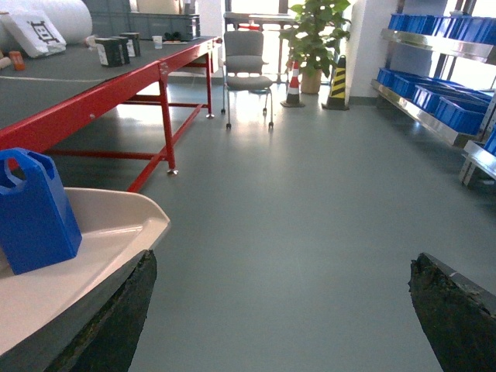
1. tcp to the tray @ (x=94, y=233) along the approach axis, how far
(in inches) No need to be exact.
Roughly 6 inches ahead of the tips.
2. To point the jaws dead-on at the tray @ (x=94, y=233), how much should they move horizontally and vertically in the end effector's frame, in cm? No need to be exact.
You'd move 16 centimeters to the left and 11 centimeters down.
